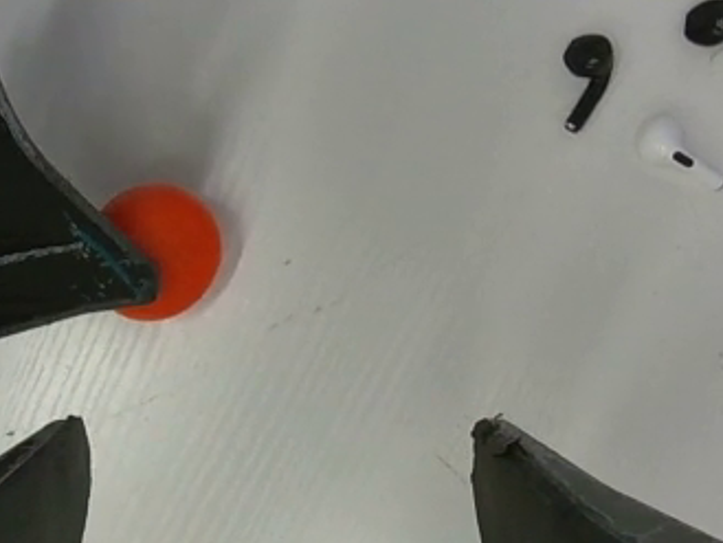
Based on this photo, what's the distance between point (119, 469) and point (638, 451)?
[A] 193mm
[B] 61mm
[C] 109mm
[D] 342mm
A
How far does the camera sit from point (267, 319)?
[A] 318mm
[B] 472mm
A
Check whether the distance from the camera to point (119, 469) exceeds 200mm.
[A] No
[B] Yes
B
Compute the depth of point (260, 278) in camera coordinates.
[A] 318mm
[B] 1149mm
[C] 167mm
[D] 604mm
A
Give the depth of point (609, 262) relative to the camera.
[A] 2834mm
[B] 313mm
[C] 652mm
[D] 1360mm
B
